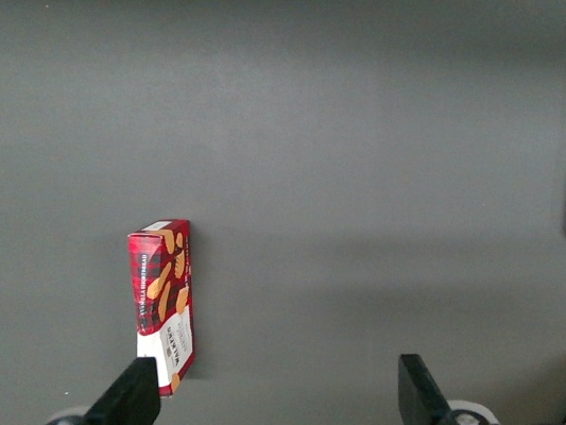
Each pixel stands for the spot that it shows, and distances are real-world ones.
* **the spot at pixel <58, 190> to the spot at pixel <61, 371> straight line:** 25.1 centimeters
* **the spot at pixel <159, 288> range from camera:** 46.7 centimeters
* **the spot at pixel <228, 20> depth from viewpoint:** 51.6 centimeters
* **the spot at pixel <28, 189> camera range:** 55.0 centimeters
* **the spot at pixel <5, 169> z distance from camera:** 54.8 centimeters
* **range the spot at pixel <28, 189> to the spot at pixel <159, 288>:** 23.8 centimeters
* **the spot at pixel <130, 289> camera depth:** 55.8 centimeters
